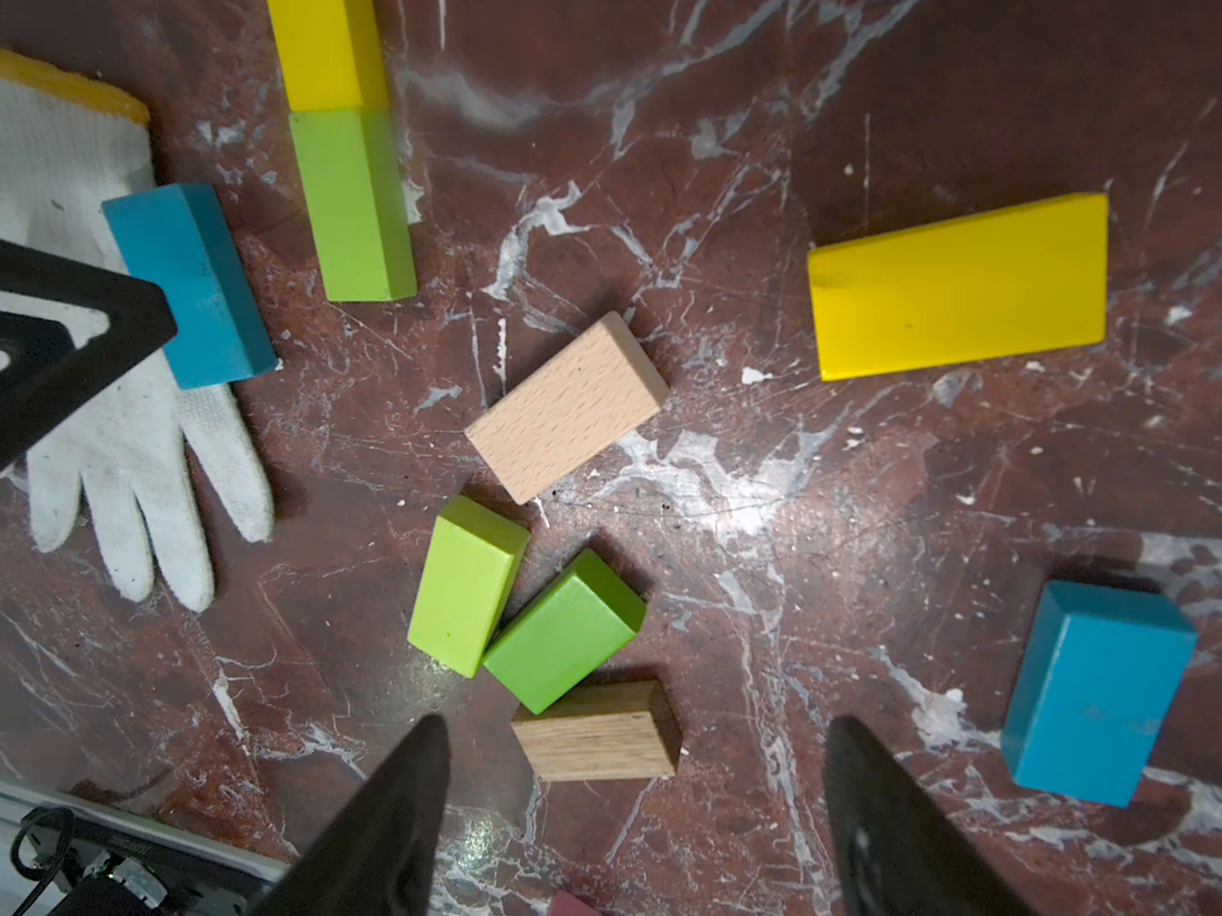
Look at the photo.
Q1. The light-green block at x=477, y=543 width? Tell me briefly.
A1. It's about 32 millimetres across.

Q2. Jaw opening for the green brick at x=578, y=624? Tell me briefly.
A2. About 30 millimetres across.

